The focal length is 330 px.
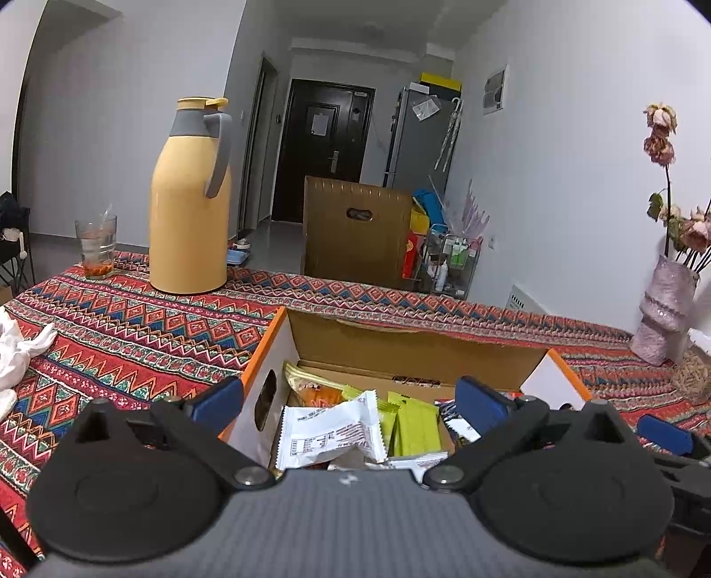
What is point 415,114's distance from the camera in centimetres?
262.0

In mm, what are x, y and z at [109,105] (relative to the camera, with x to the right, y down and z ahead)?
(-2193, -1741, 2029)

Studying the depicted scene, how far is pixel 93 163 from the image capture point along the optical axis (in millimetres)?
2231

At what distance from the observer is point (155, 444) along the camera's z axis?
0.266ft

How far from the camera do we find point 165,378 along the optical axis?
0.299 meters

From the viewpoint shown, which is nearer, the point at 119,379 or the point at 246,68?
the point at 119,379

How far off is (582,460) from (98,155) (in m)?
3.484

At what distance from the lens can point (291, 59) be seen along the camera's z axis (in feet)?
12.426

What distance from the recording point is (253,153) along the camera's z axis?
11.406ft

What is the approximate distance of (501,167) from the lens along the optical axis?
1.777 metres

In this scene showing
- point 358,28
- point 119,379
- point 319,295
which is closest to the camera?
point 119,379

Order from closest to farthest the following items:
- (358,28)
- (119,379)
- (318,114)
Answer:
(119,379)
(358,28)
(318,114)

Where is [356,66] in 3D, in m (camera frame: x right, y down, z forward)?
(0.082, -3.222, 3.850)

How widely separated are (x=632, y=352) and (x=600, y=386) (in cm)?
28.7

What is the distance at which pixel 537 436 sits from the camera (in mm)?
81

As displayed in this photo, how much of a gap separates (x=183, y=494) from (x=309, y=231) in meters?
1.069

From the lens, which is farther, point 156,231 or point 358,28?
point 358,28

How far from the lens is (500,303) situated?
1644 millimetres

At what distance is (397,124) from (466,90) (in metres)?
0.726

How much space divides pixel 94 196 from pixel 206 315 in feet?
10.183

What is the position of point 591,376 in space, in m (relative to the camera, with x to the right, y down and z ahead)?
(0.404, 0.134, 0.439)

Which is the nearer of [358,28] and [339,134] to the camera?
[358,28]

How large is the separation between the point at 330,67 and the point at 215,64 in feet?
7.922
